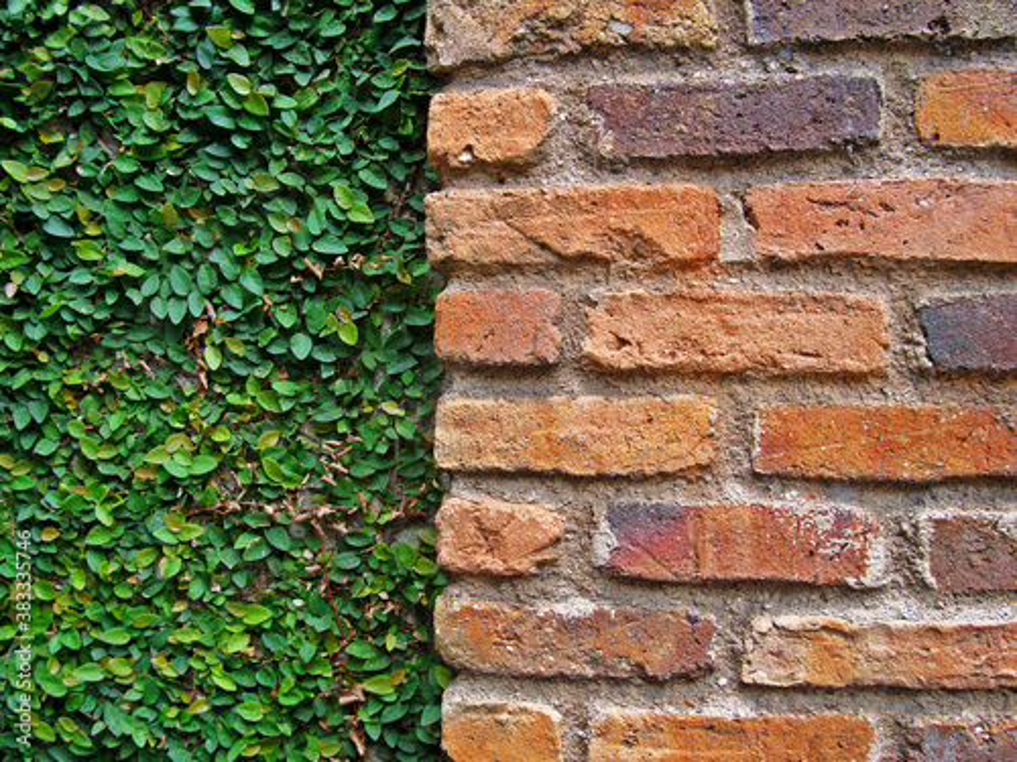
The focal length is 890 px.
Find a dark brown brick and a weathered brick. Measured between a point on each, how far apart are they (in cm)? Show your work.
Dark brown brick: at (737, 116), depth ≈ 64.2 cm
Weathered brick: at (735, 334), depth ≈ 64.3 cm
Gap in the image plane ≈ 15.7 cm
Depth gap = 64.3 - 64.2 = 0.1 cm
Distance = √(gap in the image plane² + depth gap²) = √(15.7² + 0.1²) = 15.7 cm
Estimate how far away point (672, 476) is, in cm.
65.3
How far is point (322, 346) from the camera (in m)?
0.791
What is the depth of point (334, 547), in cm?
79.6
